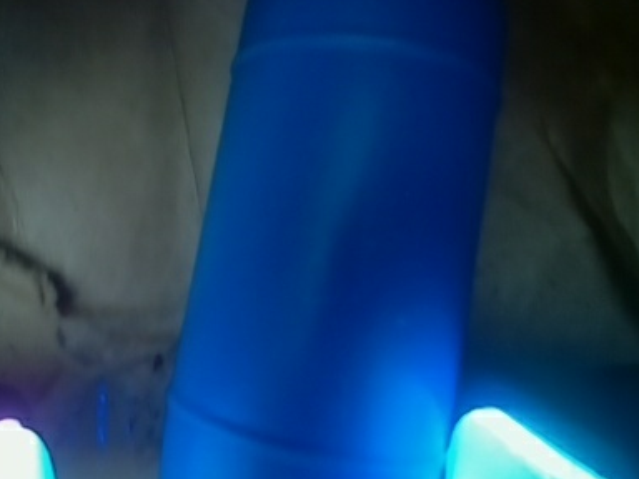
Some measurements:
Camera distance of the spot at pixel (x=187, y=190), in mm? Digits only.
78
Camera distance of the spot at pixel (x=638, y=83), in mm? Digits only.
82
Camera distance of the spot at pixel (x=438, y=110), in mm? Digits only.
68
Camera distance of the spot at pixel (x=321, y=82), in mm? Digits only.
66
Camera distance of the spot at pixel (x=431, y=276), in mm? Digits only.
69
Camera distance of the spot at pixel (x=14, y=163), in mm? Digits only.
71
